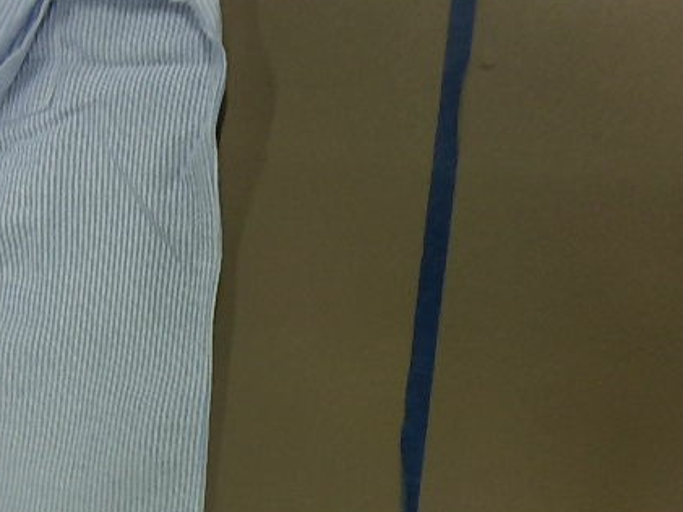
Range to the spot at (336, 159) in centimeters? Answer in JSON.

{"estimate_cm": 31}

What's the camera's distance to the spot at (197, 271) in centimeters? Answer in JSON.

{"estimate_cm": 31}

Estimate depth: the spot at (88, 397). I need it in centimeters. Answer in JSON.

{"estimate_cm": 31}

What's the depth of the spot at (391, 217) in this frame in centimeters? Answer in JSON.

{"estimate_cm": 30}

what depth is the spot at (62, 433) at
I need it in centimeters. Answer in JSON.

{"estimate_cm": 31}

